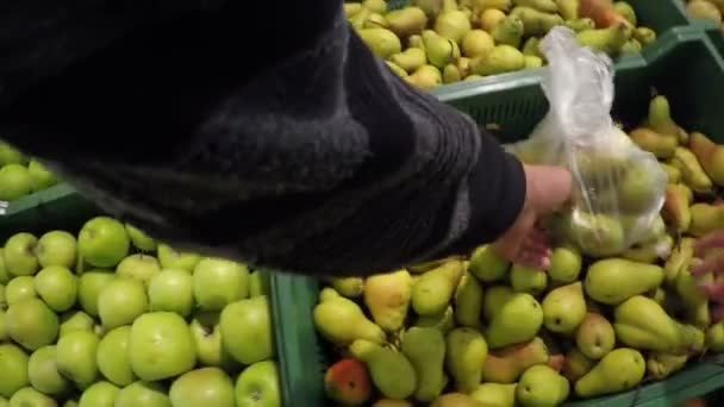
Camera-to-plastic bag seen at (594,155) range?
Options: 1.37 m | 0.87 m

1.37 m

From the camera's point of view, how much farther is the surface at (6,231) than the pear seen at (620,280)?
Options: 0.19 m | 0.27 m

0.27 m

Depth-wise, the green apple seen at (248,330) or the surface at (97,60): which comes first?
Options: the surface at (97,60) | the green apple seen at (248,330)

the surface at (97,60)

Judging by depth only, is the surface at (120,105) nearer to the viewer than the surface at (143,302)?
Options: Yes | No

Yes

